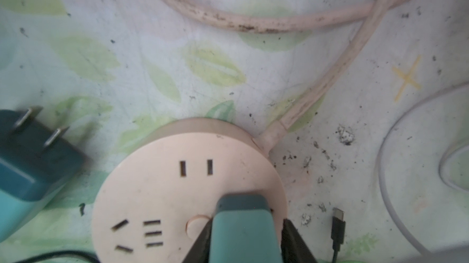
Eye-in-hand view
How much should the hand move in the plane at right angles to the fingers to point right at the round pink socket located at <165, 194>?
Left by 3.7 cm, then up by 2.5 cm
